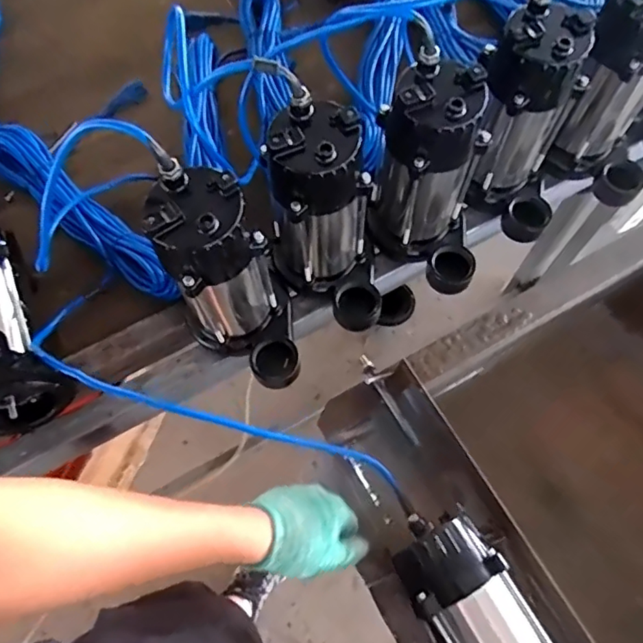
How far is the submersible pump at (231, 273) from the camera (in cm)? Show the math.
Endpoints: (169, 158), (278, 389)
True size ≈ 26.2 cm
Size in pixels = √((278 − 169)² + (389 − 158)²) = 255 px
Focal length ≈ 540 px
Distance from the camera = focal length × true size / size in pixels = 540 × 26.2 / 255 = 55.5 cm
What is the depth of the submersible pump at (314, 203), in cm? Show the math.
Endpoints: (318, 102), (344, 328)
True size ≈ 24.5 cm
Size in pixels = √((344 − 318)² + (328 − 102)²) = 227 px
Distance from the camera = focal length × true size / size in pixels = 540 × 24.5 / 227 = 58.3 cm
